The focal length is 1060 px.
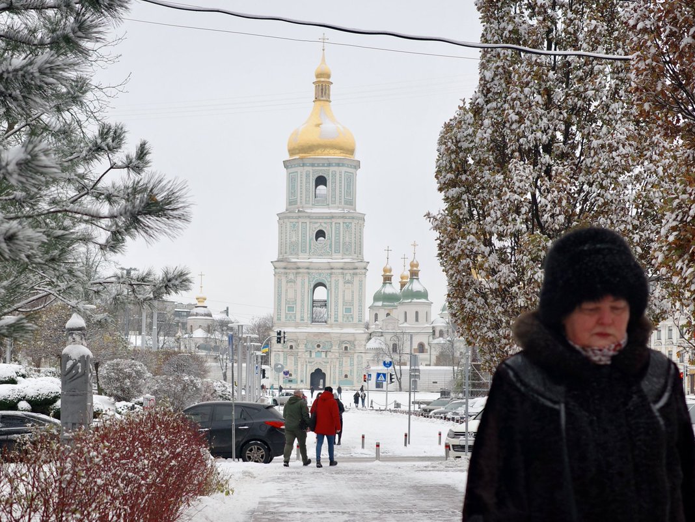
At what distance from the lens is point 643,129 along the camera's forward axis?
13909mm

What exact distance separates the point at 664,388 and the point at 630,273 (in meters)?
0.42

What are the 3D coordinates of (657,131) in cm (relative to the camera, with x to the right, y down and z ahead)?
(321, -134, 1100)

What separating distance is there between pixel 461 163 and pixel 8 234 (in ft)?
43.6

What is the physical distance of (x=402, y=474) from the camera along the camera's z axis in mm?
17358

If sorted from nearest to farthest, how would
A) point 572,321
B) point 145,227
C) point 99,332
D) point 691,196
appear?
point 572,321
point 145,227
point 691,196
point 99,332

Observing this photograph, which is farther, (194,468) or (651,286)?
(651,286)

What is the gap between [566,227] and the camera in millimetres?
16668

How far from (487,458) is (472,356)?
3515cm

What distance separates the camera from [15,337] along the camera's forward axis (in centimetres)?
571

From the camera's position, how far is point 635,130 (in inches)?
640

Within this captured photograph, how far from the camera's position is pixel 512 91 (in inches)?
656

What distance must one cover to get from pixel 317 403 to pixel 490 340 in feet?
12.4

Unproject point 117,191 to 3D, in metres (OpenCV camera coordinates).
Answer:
(-1.79, -0.54, 8.26)

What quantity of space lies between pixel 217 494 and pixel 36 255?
767cm

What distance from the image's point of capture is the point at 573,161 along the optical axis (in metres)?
16.8

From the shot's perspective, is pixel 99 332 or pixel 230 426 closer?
pixel 230 426

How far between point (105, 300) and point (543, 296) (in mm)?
8026

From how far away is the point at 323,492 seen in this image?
14.0m

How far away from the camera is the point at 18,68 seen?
253 inches

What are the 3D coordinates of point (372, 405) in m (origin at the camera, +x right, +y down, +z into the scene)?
(1.86, 10.71, 78.69)

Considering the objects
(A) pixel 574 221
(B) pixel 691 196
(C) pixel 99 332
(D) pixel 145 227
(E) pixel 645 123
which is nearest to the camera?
(D) pixel 145 227

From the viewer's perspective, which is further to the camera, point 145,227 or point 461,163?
point 461,163
